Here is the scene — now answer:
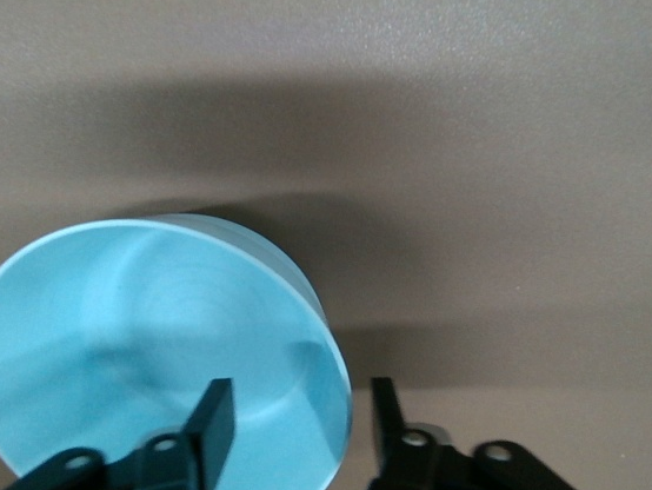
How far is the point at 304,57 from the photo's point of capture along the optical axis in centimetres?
14.0

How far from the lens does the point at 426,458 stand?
0.11 meters

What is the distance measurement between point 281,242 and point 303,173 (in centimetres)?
2.7

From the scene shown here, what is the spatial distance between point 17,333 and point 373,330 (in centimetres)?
12.4

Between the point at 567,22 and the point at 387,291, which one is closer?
the point at 567,22

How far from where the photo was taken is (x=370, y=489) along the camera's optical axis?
93 mm

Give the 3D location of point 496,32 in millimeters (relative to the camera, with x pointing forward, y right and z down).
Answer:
(134, 51, -64)

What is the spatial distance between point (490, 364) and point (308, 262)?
0.08m

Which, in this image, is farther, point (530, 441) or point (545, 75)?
point (530, 441)

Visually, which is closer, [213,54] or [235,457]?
[213,54]

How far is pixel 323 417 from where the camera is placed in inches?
6.46

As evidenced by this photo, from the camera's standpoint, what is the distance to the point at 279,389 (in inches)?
7.36

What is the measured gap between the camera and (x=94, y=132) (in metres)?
0.15

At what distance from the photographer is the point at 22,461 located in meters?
0.16

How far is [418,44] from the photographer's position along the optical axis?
137 mm

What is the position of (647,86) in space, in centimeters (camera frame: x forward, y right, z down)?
(13.6, 9.8, -4.8)

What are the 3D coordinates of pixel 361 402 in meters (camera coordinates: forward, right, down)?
(0.187, 0.015, 0.064)

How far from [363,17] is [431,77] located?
2.7 centimetres

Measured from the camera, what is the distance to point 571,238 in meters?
0.15

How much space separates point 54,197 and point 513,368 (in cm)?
17.9
